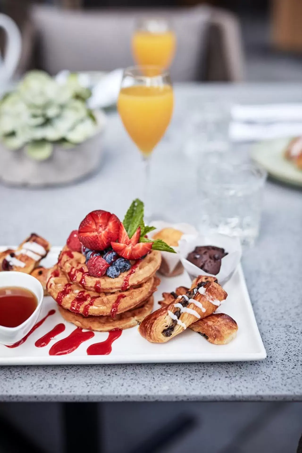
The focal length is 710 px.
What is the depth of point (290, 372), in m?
0.643
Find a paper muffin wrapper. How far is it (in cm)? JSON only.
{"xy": [212, 241], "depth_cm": 74.9}
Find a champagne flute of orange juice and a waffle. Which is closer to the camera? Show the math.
Champagne flute of orange juice: at (145, 109), depth ≈ 85.8 cm
Waffle: at (96, 299), depth ≈ 66.6 cm
Compare the depths: 66.6 < 85.8
Answer: waffle
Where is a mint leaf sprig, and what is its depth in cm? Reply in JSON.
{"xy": [138, 221], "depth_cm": 69.4}
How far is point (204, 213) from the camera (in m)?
0.862
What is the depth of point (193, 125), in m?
1.111
